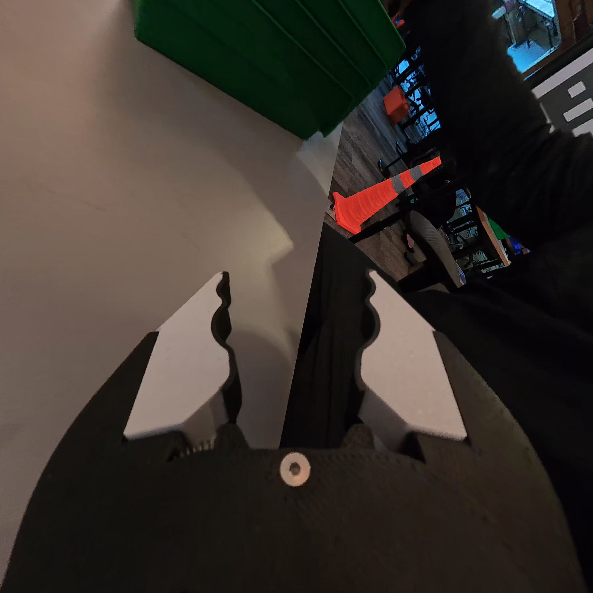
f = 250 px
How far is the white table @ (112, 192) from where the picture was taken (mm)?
Around 202mm.
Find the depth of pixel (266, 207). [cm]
Roughly 32.4cm.
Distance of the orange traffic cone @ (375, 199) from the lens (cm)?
The orange traffic cone @ (375, 199) sits about 172.9cm away.
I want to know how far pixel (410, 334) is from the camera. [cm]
It's about 8.7cm away.
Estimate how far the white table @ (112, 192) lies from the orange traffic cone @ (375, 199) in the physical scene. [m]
1.782m or so.
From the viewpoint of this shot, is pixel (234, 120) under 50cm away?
yes
